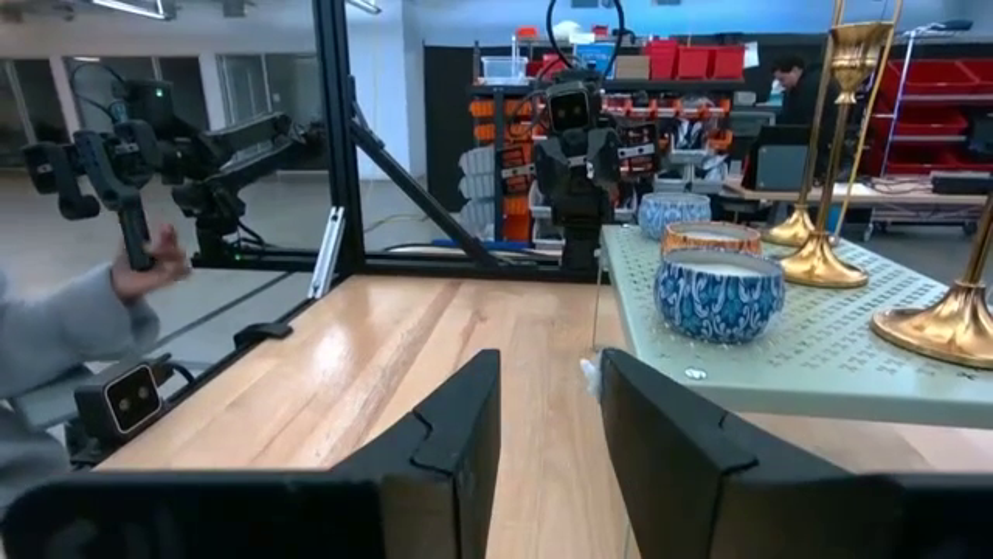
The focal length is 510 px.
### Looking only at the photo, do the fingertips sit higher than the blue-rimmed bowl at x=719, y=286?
no

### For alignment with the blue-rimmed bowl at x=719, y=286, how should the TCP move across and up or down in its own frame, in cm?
right 9.2 cm / down 2.8 cm

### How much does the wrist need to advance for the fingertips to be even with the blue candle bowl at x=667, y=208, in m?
0.333 m

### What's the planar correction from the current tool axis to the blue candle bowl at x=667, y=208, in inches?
right 5.3 in / down 1.4 in

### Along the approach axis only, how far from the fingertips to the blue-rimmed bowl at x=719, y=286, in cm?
12.3 cm

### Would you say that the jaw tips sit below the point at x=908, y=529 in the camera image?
no

